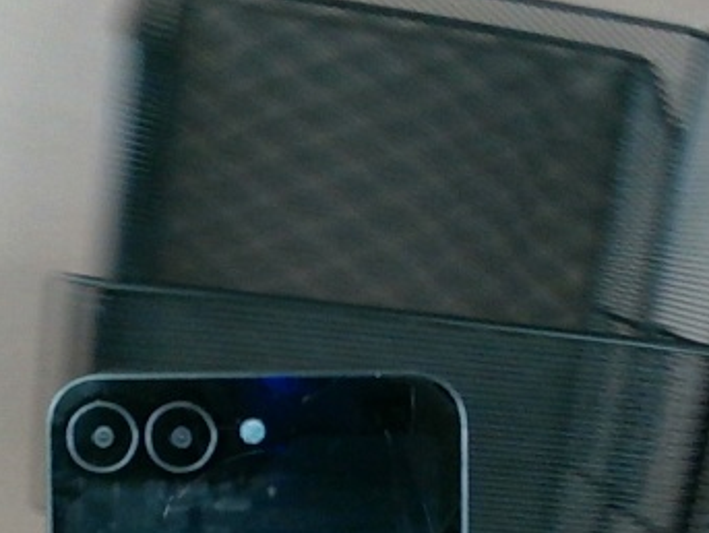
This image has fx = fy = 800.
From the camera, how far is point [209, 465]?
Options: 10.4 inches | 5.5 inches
5.5 inches

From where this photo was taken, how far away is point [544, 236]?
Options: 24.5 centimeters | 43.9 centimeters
43.9 centimeters

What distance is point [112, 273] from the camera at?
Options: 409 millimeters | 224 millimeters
409 millimeters

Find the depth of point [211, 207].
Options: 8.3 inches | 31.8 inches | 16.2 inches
16.2 inches

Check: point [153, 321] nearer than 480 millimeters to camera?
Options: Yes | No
Yes

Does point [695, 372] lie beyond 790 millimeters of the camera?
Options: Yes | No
No

